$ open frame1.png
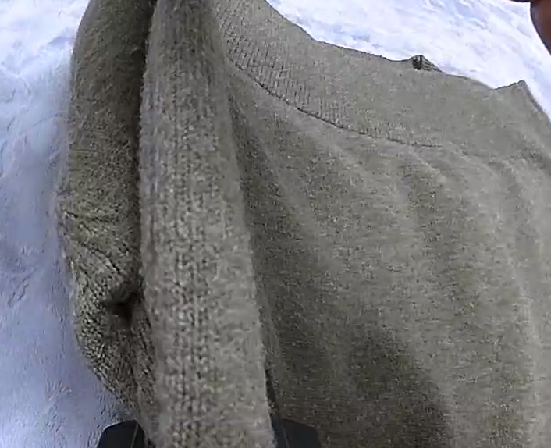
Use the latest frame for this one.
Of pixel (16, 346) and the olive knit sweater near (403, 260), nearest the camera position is pixel (16, 346).
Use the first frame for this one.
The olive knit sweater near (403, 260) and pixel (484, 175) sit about 10.7 cm from each other.
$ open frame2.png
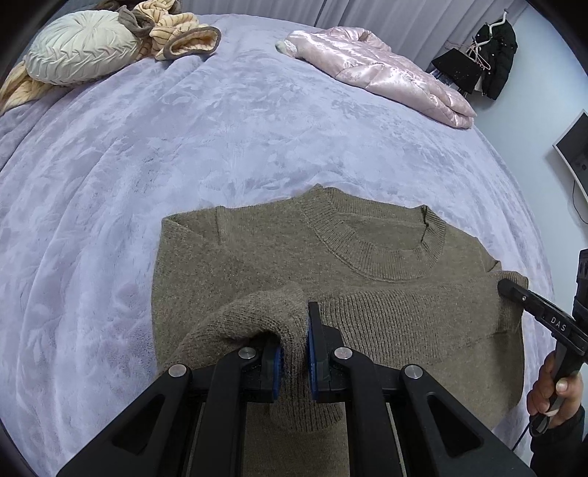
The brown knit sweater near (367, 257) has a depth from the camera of 19.6 cm.
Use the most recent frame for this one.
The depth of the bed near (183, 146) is 19.8 cm.
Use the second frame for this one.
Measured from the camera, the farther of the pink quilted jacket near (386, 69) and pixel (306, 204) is the pink quilted jacket near (386, 69).
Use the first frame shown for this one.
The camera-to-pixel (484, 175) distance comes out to 27.0 cm.
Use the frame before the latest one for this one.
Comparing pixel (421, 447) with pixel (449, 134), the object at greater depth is pixel (449, 134).
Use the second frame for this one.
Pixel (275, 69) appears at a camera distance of 32.4 cm.
